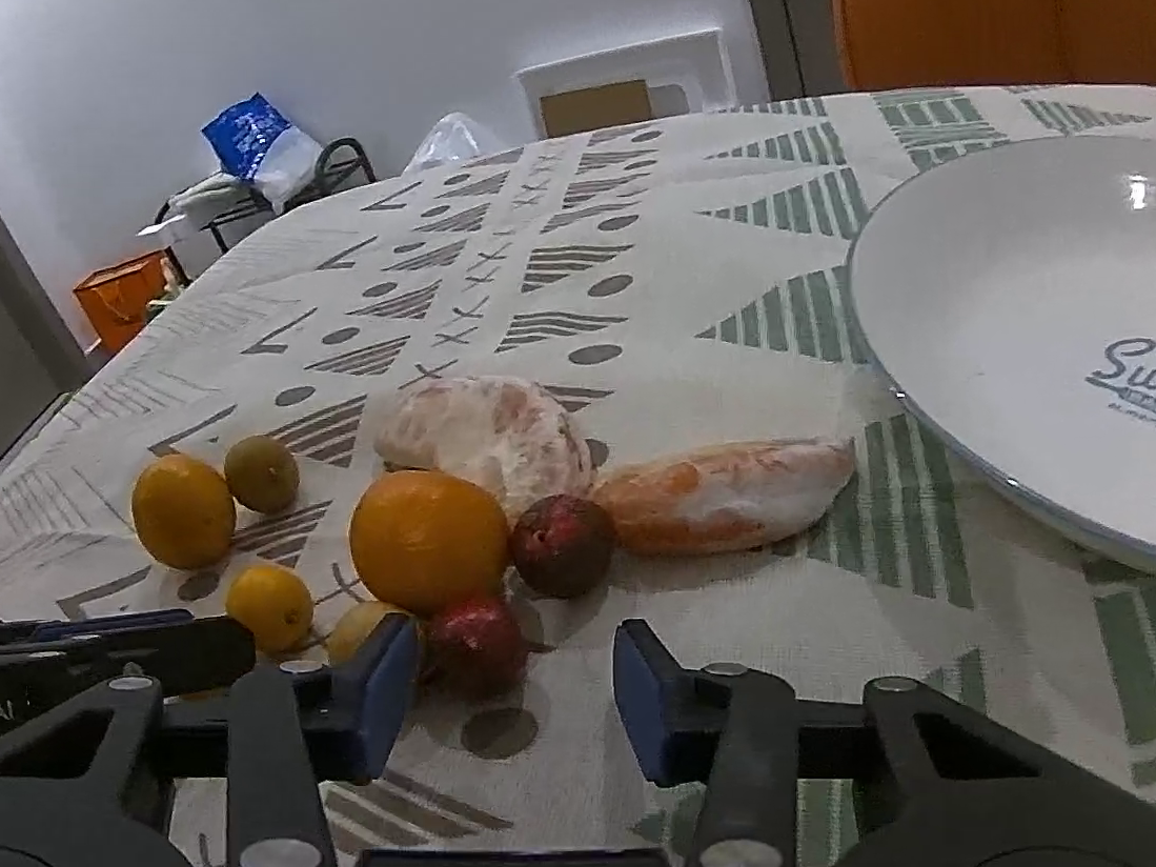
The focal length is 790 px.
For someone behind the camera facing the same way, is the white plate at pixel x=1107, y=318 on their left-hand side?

no

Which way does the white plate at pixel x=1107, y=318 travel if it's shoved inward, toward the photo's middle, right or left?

left

